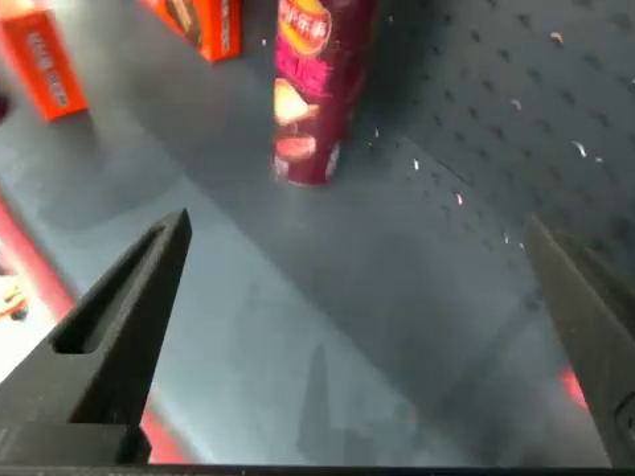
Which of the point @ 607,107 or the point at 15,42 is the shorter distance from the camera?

the point @ 607,107

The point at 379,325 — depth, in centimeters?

Around 35.4 cm.

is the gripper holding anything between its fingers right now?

no, it's empty

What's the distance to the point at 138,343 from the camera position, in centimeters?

It's about 8.9 cm away.

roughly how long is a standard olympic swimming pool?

50 metres

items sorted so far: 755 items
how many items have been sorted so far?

755 items have been sorted so far.

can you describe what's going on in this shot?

an open gripper is hovering over a dark grey surface, part of it textured with small dark marks and scattered with little light specks. a dark red snack tube is near the top, with orange packages off to the upper left. the picture is a bit blurry.

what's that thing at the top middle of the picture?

it's a dark red snack canister, like a tube of chips.

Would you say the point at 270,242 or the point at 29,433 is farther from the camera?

The point at 270,242.

